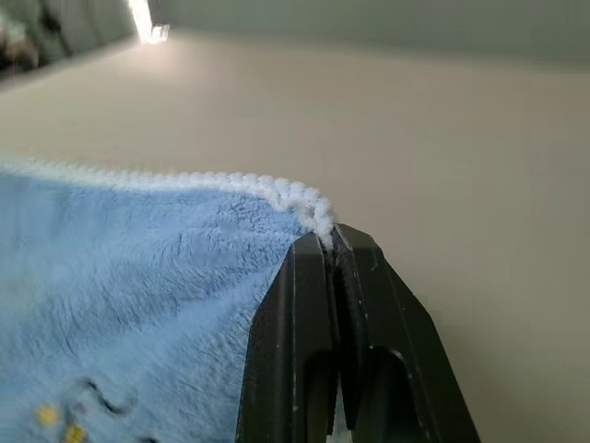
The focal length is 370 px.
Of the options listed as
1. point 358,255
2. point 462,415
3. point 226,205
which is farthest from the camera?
point 226,205

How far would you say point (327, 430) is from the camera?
0.065 m

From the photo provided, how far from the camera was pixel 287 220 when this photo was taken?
0.102m

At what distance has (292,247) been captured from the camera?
0.271 ft

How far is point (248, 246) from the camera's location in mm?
109

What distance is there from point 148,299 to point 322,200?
0.063 m

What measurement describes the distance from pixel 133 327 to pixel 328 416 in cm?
7.3

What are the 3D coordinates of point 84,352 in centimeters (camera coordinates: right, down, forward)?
(-6.5, 4.2, 11.4)

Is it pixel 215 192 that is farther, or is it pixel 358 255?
pixel 215 192

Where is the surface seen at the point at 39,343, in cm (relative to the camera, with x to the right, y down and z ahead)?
(-8.4, 4.1, 12.1)

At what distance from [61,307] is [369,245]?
0.361 ft

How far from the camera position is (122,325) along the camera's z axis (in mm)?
114

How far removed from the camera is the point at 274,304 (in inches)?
2.71

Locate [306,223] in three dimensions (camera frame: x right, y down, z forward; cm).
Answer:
(0.4, 0.1, 9.4)

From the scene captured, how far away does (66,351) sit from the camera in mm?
117

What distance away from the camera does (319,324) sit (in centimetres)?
6.3

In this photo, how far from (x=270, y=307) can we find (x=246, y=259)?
4.0cm

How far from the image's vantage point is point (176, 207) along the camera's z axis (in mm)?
132

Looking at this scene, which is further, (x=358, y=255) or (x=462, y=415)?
(x=358, y=255)

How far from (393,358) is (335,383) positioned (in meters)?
0.012

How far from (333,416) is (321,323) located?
19 millimetres

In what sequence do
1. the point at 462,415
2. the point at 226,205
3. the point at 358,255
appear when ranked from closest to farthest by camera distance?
1. the point at 462,415
2. the point at 358,255
3. the point at 226,205
